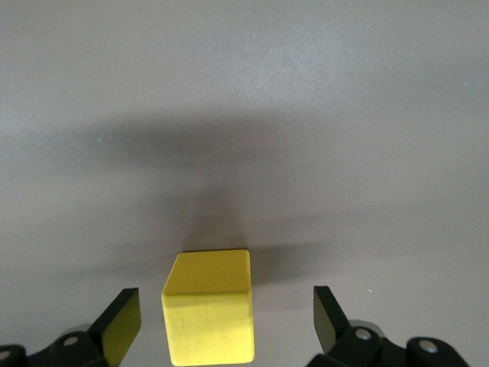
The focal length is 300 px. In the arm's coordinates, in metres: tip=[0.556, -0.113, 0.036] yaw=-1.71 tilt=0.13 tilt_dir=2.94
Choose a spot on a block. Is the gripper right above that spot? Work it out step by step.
Block: pixel (208, 316)
Going straight down, the gripper lands at: (227, 290)
Offset right in the picture ≈ -0.010 m
Offset up in the picture ≈ -0.015 m
Picture right, in the arm's axes = (cos(yaw), sin(yaw)) = (cos(-1.71), sin(-1.71)) = (-0.139, -0.990)
Picture up, in the arm's axes = (-sin(yaw), cos(yaw)) = (0.990, -0.139)
Move = offset right · picture right + offset up · picture up = -0.010 · (-0.139, -0.990) + (-0.015) · (0.990, -0.139) = (-0.013, 0.012) m
Target = tip + move = (0.556, -0.113) + (-0.013, 0.012) = (0.543, -0.101) m
Distance to move = √((-0.013)² + 0.012²) = 0.018 m
Lined up (within 0.02 m)? 0.018 < 0.02, so yes
